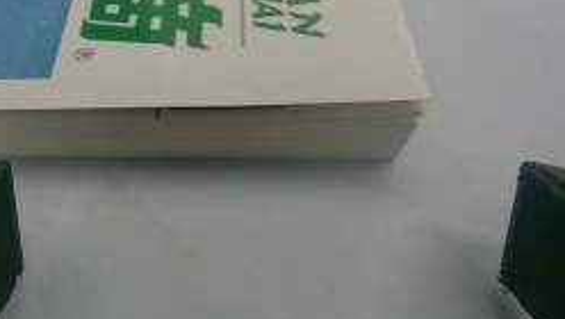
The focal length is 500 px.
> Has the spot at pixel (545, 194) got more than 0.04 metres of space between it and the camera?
Yes
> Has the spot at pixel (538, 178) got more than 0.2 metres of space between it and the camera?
No
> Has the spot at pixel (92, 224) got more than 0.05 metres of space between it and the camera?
Yes
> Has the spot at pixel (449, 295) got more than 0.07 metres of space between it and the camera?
Yes
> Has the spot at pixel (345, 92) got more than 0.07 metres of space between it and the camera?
Yes
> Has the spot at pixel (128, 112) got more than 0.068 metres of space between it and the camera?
Yes
